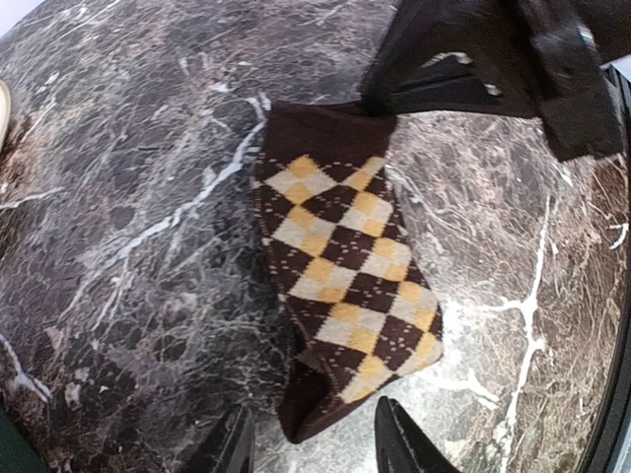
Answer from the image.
Range to the checkered sock located at (344, 286)? -> 16.5cm
Is point (531, 254) nearer the camera than point (105, 270), or is it the reverse? -> point (105, 270)
How far does point (53, 27) lie from the point of view of this shot? -> 24.0cm
